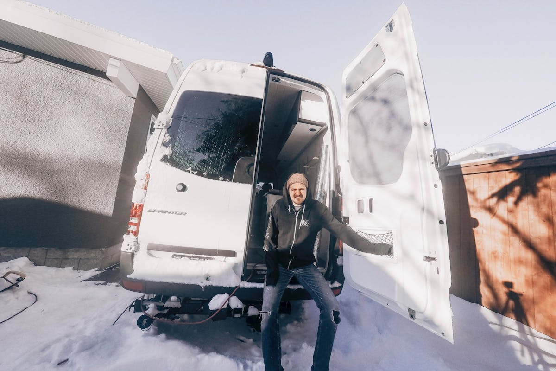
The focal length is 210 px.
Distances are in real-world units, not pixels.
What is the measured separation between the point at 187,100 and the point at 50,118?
3603 mm

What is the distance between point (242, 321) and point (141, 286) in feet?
4.44

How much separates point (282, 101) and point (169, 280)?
3.05 metres

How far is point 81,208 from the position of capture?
3.87m

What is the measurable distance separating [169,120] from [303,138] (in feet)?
9.34

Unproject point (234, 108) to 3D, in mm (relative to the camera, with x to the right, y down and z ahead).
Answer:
(-454, -800, 2184)

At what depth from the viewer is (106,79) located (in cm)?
426

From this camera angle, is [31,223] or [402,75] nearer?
[402,75]

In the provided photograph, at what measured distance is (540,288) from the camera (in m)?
2.76

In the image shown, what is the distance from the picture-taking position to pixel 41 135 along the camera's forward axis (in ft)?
12.2

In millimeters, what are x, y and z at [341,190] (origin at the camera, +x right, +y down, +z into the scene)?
(702, 59, 2338)

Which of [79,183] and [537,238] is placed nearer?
[537,238]

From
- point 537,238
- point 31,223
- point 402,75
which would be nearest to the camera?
point 402,75

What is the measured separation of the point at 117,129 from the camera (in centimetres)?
431

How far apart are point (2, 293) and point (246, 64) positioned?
4.13 meters

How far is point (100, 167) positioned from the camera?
13.4ft

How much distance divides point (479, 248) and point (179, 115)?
4864 millimetres

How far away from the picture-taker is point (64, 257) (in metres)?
3.68

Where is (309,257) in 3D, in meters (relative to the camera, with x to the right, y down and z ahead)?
(0.32, 0.73, 2.14)

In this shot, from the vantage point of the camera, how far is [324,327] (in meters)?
1.77

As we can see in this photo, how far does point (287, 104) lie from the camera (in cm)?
367

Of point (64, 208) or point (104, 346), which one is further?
point (64, 208)

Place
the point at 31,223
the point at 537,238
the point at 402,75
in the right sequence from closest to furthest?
the point at 402,75, the point at 537,238, the point at 31,223
